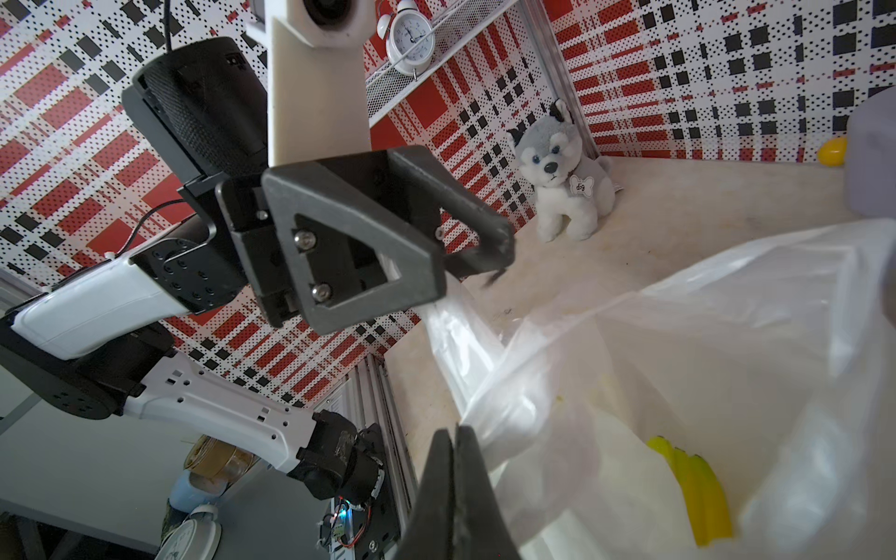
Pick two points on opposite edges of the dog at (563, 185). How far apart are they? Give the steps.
True size ≈ 22.3 cm
Edge pixels: (532, 125), (590, 236)
Apparent size = √((590 - 532)² + (236 - 125)²) = 125 px
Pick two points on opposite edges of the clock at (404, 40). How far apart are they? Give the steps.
True size ≈ 8.7 cm
Edge pixels: (387, 54), (429, 22)
Apparent size = √((429 - 387)² + (54 - 22)²) = 53 px
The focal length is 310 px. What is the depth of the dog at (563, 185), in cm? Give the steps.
Distance from the camera = focal length × true size / apparent size = 310 × 22.3 / 125 = 55.3 cm
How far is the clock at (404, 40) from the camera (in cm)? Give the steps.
Distance from the camera = focal length × true size / apparent size = 310 × 8.7 / 53 = 50.9 cm
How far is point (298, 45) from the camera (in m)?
0.124
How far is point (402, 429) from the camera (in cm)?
55.6
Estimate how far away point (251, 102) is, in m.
0.176
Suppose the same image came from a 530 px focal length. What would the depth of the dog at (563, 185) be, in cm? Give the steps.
Distance from the camera = focal length × true size / apparent size = 530 × 22.3 / 125 = 94.6 cm
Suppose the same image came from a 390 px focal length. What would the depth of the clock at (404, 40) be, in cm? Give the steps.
Distance from the camera = focal length × true size / apparent size = 390 × 8.7 / 53 = 64.0 cm
